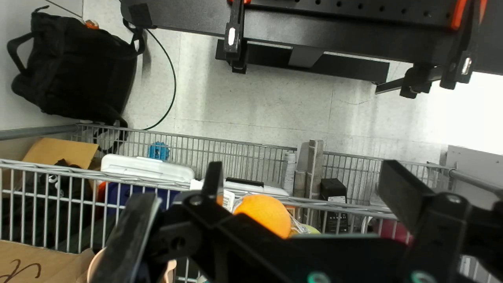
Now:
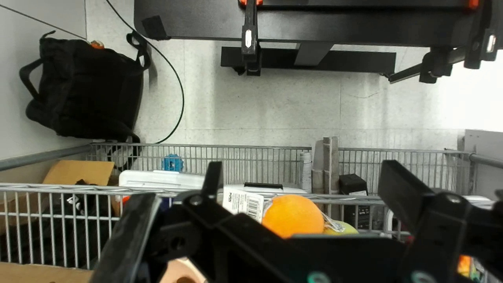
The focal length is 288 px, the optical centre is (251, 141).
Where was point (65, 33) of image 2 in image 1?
[60, 9]
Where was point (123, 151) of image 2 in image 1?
[110, 135]
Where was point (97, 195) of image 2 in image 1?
[71, 177]
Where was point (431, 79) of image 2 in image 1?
[411, 94]
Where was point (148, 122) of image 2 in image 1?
[137, 107]
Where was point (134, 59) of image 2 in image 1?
[129, 42]
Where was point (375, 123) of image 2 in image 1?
[363, 130]
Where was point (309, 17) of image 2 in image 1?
[295, 20]
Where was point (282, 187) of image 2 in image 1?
[263, 185]
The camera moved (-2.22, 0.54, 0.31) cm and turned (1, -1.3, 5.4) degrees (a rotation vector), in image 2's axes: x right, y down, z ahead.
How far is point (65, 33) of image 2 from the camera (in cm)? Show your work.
In image 1: (60, 9)
Lens distortion: small
With the camera's turn undone = (60, 9) rotated by (-1, 1.3, -5.4) degrees = (60, 35)
Disparity in x = 60 − 65 = -5 px, too small to triangulate
Estimated depth ≈ 102.5 cm
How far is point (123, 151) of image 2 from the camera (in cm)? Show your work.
In image 1: (110, 135)
Lens distortion: small
With the camera's turn undone = (110, 135) rotated by (-1, 1.3, -5.4) degrees = (118, 153)
Disparity in x = 118 − 123 = -5 px, too small to triangulate
Estimated depth ≈ 116.1 cm
